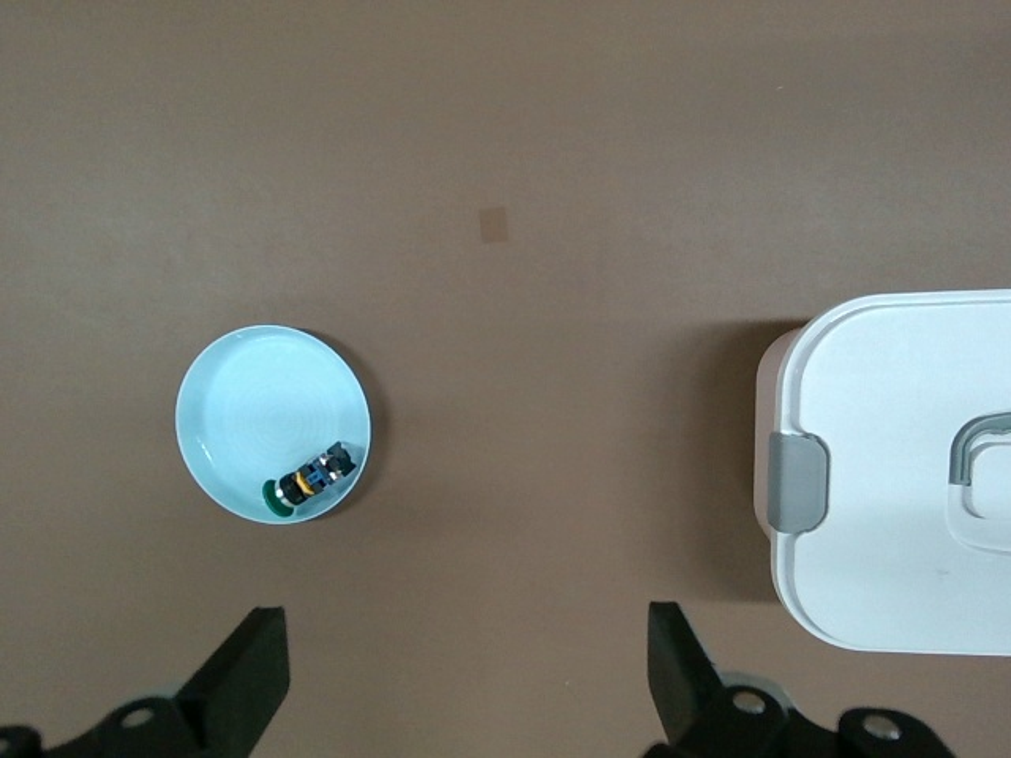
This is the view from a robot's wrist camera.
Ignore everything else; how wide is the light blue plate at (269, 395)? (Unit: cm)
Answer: About 18.5 cm, judging by the image.
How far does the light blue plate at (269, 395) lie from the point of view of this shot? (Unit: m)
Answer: The camera is 0.570 m from the light blue plate at (269, 395).
